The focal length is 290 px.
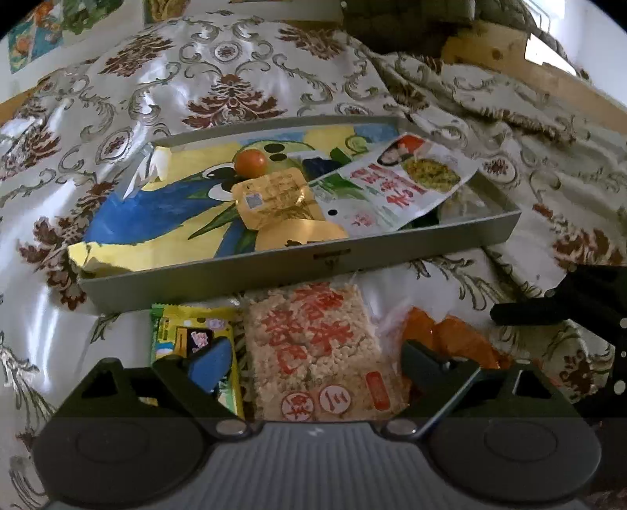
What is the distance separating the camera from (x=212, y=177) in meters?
0.290

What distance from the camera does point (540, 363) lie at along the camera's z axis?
15.8 centimetres

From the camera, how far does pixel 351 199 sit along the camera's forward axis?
22.9 centimetres

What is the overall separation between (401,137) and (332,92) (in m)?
0.269

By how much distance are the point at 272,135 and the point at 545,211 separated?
14.19 inches

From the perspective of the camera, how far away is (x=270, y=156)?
1.063 feet

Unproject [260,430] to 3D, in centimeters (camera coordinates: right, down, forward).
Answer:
(-1.2, 3.4, 5.6)

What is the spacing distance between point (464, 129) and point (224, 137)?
0.336 metres

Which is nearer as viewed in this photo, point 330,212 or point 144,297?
point 144,297

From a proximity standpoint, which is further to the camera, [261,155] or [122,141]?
[122,141]

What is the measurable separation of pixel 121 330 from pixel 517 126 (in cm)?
55.7

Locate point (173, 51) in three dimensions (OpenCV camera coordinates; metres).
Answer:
(-0.281, -0.432, 0.392)

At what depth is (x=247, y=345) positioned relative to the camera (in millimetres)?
150

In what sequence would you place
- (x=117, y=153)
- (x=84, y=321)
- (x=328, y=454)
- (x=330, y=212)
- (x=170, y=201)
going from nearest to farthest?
(x=328, y=454), (x=84, y=321), (x=330, y=212), (x=170, y=201), (x=117, y=153)

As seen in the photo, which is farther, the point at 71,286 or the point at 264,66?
the point at 264,66

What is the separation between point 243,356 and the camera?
0.499ft

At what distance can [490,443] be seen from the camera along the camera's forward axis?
0.045 meters

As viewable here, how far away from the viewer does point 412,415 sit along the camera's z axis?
63 mm

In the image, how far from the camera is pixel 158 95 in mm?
359

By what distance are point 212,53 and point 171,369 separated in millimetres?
586

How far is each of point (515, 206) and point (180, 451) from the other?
283 millimetres

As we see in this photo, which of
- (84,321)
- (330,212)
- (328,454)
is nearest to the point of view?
(328,454)

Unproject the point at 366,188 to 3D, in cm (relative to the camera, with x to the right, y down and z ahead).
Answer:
(4.1, -7.0, 23.1)
